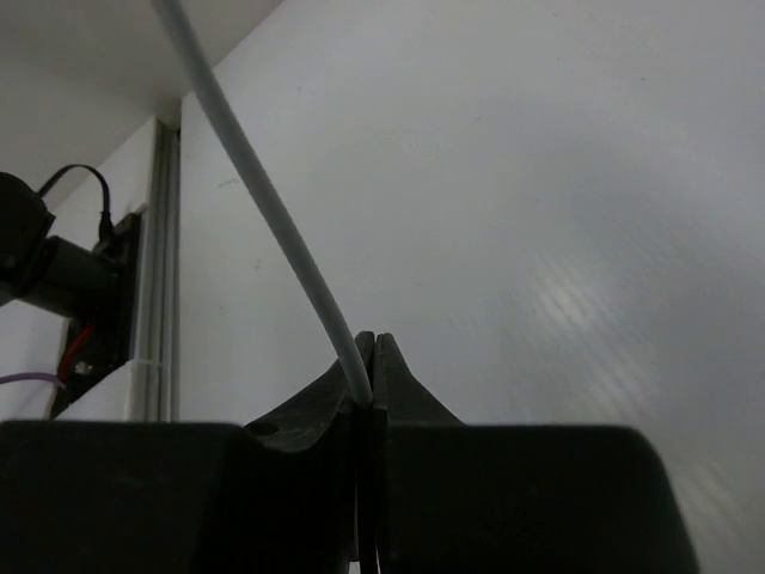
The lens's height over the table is 7 inches.
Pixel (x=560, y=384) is 0 inches above the table.
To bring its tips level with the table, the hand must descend 3 inches.
